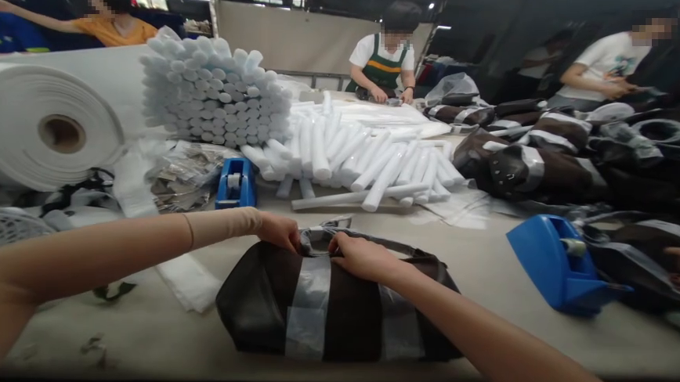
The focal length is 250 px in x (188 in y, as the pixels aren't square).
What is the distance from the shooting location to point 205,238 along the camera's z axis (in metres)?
0.282

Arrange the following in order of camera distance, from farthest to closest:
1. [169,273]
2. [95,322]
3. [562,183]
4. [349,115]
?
[349,115] > [562,183] > [169,273] > [95,322]

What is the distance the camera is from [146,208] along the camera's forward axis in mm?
422

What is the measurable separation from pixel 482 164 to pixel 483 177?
0.049 meters

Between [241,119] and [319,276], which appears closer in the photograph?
[319,276]

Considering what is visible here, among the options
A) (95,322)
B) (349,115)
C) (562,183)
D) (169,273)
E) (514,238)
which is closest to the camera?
(95,322)

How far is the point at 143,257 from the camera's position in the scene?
22.4 centimetres

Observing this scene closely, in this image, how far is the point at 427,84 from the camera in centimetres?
729.4

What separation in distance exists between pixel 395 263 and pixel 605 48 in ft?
8.325

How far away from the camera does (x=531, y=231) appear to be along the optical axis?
0.571 metres

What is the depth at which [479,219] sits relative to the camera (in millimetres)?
651

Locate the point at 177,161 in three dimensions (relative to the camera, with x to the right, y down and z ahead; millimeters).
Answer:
(-354, -87, 516)

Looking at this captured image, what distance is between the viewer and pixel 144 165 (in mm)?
480

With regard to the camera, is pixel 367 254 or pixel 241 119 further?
pixel 241 119

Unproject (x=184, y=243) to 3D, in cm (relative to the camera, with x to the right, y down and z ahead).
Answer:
(-16.6, 7.5, 25.6)

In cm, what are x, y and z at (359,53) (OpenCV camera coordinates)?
(11.2, -112.9, 154.1)

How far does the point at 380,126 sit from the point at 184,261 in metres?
1.007

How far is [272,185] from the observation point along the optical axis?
616 mm

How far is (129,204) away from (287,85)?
3.891ft

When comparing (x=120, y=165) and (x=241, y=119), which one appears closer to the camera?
(x=120, y=165)

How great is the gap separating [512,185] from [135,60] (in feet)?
3.100

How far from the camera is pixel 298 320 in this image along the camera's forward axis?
0.296 m

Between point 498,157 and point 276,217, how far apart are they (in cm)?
64.2
